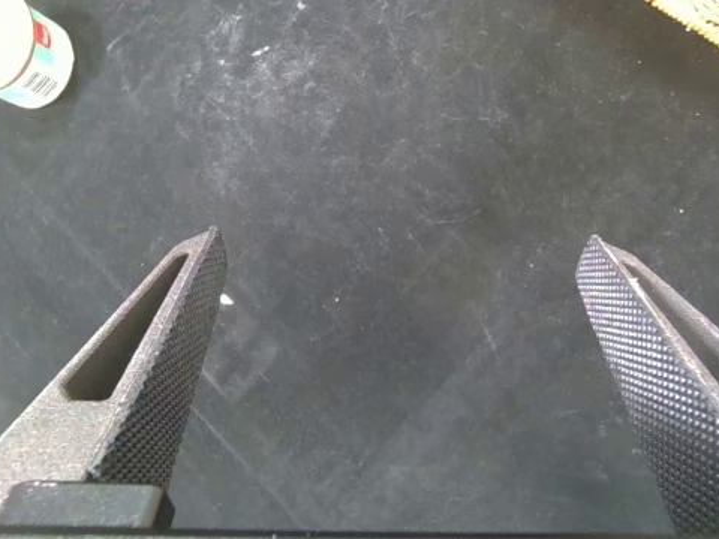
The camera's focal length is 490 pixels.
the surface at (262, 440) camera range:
286 millimeters
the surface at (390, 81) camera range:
277 millimeters
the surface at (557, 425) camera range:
247 millimeters
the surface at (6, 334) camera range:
333 millimeters
